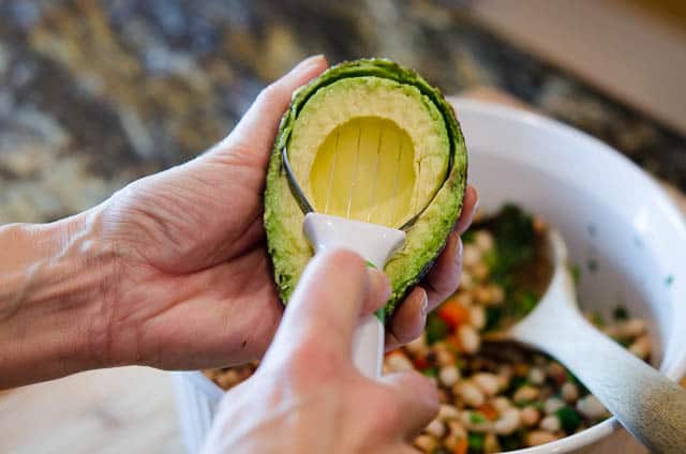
Checking: how far is the white plastic handle located at [376, 256] from my camera right now? Answer in a sentence. -> The distance between the lens and the white plastic handle located at [376, 256] is 17.7 inches.
The avocado tool located at [360, 215]: how wide? Answer in a sentence. -> A grasp on the avocado tool located at [360, 215] requires a jaw opening of about 2.1 inches.
From this photo, how wide is the avocado half located at [417, 177]? Answer in a sentence. -> A gripper closing on the avocado half located at [417, 177] needs an opening of about 3.4 inches.
